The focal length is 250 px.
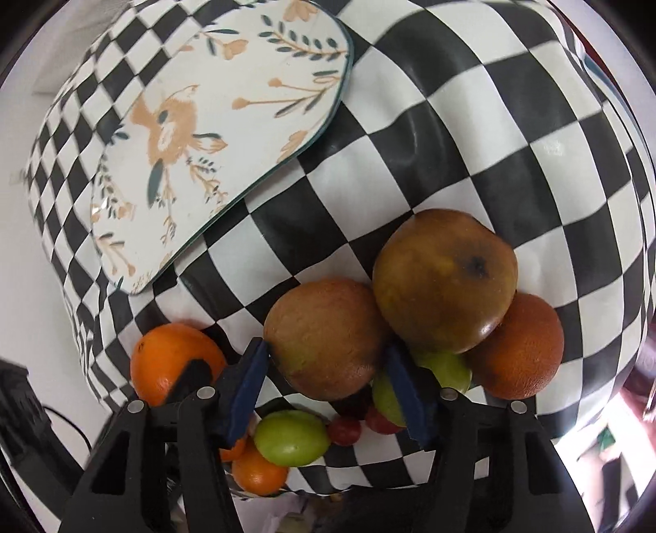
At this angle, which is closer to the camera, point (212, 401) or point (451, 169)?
point (212, 401)

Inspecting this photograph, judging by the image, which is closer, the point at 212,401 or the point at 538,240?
the point at 212,401

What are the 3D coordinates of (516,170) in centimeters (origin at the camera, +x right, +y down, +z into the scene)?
(9.3, -5.3, 8.9)

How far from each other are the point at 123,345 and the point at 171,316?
0.10m

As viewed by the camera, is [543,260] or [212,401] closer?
[212,401]

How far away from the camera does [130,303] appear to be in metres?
0.19

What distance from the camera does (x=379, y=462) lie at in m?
0.18

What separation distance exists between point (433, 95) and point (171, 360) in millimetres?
215

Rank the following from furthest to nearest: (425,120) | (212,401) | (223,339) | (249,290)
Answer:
1. (223,339)
2. (249,290)
3. (425,120)
4. (212,401)

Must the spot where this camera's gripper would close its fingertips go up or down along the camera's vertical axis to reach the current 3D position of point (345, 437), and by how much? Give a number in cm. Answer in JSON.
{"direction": "down", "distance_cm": 8.4}

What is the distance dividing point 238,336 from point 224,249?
64mm

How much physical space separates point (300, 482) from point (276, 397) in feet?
0.50

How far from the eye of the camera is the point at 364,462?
0.612 ft

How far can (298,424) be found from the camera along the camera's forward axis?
16.5cm

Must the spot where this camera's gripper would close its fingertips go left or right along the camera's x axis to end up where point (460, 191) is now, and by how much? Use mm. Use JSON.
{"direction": "right", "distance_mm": 63}

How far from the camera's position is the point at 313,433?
0.16 meters

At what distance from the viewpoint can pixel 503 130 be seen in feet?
0.27

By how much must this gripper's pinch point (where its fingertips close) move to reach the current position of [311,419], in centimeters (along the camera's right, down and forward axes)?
(-1.3, 7.2, 4.2)

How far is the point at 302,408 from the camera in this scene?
18.0 cm

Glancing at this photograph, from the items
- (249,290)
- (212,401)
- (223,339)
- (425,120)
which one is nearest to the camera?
(212,401)

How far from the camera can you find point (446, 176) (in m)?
0.10

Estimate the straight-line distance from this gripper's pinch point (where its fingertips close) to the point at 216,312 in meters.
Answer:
0.09

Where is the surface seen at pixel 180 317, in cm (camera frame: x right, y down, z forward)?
(-12.1, 3.2, 18.1)

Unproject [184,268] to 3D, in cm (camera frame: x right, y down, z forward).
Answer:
(-10.5, -0.7, 16.5)

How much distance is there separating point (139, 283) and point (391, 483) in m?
0.31

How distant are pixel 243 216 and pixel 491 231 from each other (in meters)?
0.14

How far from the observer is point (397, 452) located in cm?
17.3
